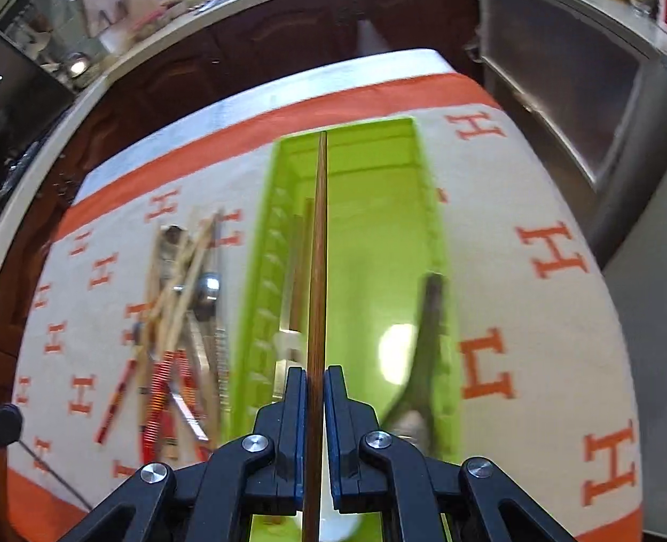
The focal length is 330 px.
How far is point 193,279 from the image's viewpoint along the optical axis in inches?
10.22

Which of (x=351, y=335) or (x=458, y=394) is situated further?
(x=351, y=335)

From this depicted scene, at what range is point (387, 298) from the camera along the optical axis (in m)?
0.214

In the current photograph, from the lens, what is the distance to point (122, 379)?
9.15 inches

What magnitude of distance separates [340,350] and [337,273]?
0.056m

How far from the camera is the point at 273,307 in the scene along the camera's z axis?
210mm

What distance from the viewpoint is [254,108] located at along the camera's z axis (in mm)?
409

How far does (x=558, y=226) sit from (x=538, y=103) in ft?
1.900

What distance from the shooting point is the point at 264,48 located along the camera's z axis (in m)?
0.755

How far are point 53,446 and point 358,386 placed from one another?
1.120 feet

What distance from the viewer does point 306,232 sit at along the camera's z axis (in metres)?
0.258

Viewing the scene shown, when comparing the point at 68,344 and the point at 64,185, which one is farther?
the point at 64,185

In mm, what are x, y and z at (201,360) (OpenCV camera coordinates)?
(-99, 66, 227)

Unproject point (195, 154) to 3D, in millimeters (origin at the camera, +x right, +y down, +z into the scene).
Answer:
(-177, -157, 383)

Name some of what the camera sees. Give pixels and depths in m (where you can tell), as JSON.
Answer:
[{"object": "green tray", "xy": [373, 210], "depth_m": 0.254}, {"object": "thin brown chopstick", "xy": [322, 252]}]

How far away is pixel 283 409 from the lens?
0.092m

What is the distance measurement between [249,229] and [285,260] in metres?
0.066

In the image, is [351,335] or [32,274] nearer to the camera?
[351,335]
